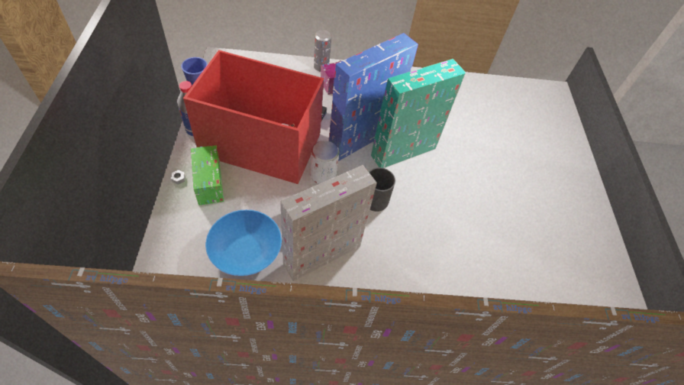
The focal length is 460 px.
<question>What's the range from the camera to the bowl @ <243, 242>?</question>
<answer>Around 115.1 cm.</answer>
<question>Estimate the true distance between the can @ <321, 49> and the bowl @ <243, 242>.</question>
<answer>I'd say 68.8 cm.</answer>
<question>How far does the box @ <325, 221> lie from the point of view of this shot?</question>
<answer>95.3 cm.</answer>
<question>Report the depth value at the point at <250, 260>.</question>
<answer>112.4 cm or so.</answer>
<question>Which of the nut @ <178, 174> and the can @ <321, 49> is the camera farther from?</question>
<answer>I'd go with the can.</answer>
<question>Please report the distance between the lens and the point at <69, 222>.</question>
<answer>I'd say 105.3 cm.</answer>
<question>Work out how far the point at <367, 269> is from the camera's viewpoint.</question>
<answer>114.3 cm, roughly.</answer>
